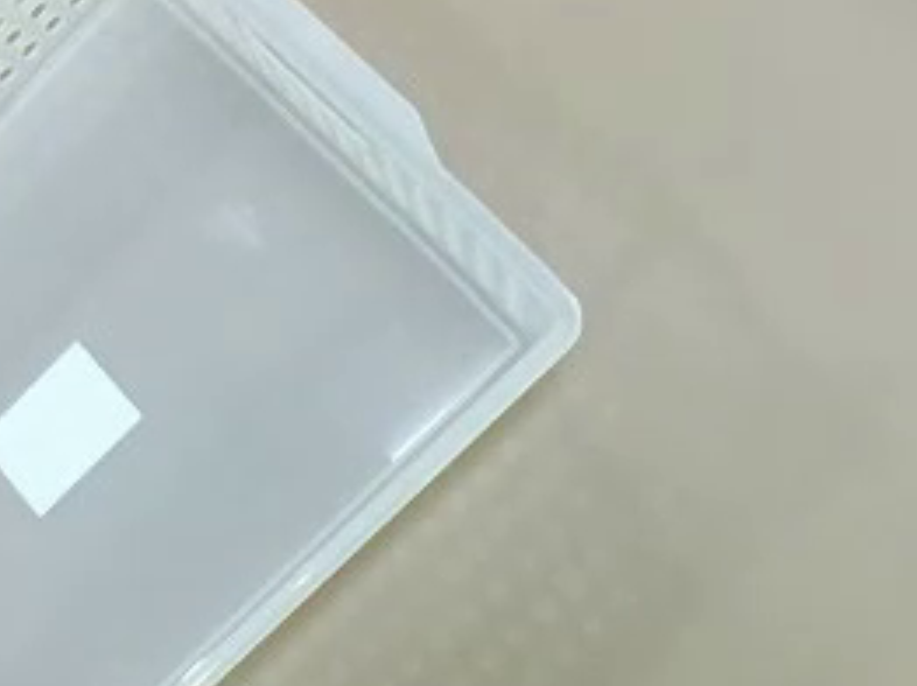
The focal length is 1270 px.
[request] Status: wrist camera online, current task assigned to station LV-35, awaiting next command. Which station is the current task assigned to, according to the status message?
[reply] The current task is assigned to station LV-35.
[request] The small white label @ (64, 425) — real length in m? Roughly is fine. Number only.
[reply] 0.05
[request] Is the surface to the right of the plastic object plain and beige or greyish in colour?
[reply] Yes, the surface is plain and beige-grey.
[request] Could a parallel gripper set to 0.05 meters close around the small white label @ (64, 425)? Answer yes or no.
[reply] yes
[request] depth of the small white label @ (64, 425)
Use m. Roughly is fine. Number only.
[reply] 0.42
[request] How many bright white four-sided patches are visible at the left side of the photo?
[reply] One patch.
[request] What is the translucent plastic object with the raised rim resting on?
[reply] On a beige-grey surface.
